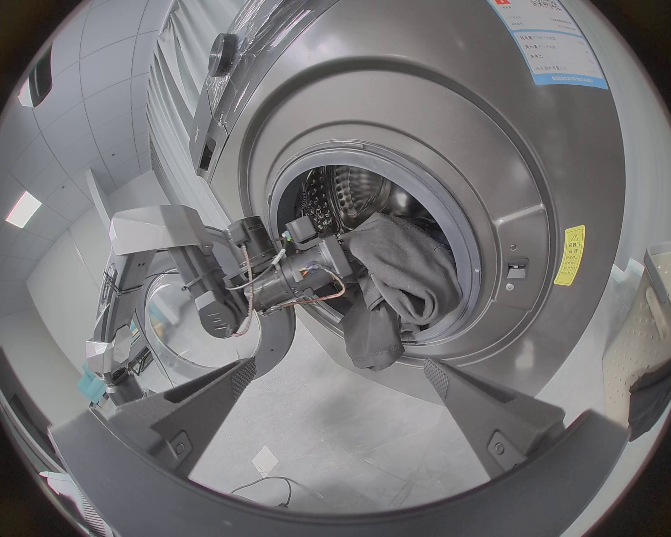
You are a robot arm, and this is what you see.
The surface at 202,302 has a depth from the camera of 7 in.
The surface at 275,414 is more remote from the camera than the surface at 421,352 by 11 in.
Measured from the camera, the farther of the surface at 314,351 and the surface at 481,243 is the surface at 314,351.
